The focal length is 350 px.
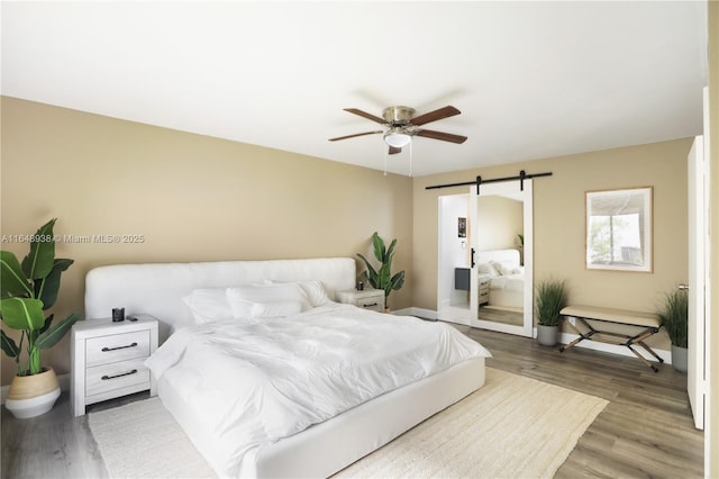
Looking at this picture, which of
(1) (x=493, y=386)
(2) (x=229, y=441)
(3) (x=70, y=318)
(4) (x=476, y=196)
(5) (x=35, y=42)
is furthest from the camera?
(4) (x=476, y=196)

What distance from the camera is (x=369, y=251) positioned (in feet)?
19.0

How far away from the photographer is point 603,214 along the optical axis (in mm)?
4500

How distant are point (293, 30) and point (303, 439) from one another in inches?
90.5

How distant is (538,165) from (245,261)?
424 centimetres

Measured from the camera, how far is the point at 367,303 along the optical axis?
4.90 m

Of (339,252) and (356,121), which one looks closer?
(356,121)

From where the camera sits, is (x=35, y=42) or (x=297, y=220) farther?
(x=297, y=220)

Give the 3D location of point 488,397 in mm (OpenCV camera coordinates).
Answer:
(1134, 1392, 3100)

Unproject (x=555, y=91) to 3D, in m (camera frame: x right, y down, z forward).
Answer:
(1.55, -1.17, 2.79)

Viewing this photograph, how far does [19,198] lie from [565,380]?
17.3 feet

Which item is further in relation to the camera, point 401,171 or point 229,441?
point 401,171

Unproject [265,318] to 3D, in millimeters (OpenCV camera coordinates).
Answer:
(-925, 781, 3465)

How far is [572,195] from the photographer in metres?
4.75

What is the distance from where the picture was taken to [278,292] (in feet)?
12.4

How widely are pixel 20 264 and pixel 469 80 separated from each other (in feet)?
12.6

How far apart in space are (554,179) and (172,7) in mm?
4822

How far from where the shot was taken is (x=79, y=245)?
3.24 meters

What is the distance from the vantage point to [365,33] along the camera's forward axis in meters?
2.05

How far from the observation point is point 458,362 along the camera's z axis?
301cm

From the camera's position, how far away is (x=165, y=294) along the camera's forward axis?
3.49 metres

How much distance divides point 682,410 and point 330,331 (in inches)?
116

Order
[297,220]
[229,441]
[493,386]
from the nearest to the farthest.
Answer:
[229,441]
[493,386]
[297,220]
